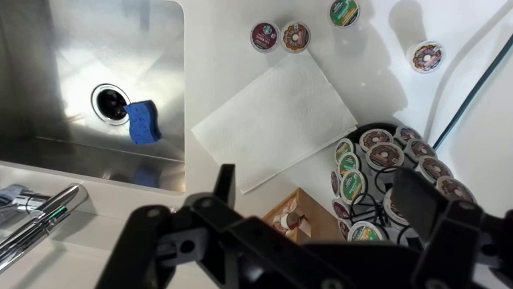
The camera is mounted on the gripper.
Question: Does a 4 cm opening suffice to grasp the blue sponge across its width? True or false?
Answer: False.

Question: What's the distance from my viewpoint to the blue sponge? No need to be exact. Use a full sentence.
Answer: The distance between the camera and the blue sponge comes out to 82 cm.

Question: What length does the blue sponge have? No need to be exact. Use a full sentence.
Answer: End to end, the blue sponge spans about 12 cm.

